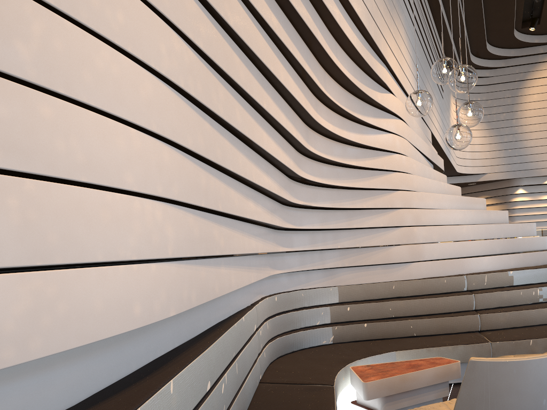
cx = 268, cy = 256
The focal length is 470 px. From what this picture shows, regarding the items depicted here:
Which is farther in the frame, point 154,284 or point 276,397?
point 276,397

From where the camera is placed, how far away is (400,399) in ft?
10.7

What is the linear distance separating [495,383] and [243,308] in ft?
5.10

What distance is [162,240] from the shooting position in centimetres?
139

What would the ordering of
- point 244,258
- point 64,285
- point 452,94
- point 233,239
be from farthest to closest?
point 452,94, point 244,258, point 233,239, point 64,285

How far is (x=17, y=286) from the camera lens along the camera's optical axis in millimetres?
872

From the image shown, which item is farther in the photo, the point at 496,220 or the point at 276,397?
the point at 496,220

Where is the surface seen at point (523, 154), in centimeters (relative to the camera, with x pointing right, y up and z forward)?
(619, 246, 1142)

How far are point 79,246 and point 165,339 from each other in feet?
2.67

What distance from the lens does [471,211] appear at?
548 centimetres

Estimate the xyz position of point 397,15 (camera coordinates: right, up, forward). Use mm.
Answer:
(1294, 2408, 4718)

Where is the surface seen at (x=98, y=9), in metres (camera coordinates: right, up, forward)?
(-0.40, 0.58, 1.11)

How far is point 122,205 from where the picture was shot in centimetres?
119

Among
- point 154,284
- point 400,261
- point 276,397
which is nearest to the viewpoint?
point 154,284

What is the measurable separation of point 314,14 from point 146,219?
2.08 m

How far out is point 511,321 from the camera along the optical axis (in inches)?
180

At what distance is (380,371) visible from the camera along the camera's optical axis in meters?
3.38

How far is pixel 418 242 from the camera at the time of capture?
4772mm

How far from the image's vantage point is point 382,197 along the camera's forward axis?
14.8ft

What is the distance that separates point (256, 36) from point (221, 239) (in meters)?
0.95

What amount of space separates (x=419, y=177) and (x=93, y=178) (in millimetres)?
4455

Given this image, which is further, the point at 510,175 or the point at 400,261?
the point at 510,175

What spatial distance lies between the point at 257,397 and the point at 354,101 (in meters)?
2.49
